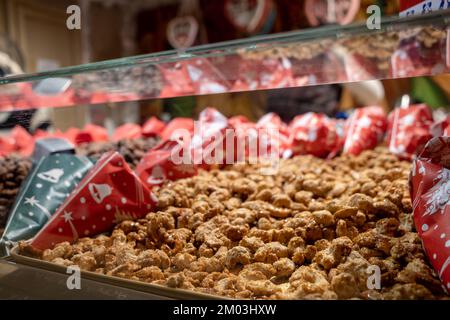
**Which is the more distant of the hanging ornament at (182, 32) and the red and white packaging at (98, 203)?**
hanging ornament

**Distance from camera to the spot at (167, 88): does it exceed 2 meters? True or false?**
false

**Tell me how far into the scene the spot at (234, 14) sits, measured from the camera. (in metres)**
2.50

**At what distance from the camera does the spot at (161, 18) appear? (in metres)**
3.10

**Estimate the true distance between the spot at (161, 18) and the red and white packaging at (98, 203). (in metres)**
2.29

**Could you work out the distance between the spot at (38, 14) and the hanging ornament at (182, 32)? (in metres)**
0.73

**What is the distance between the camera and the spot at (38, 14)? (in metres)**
2.99

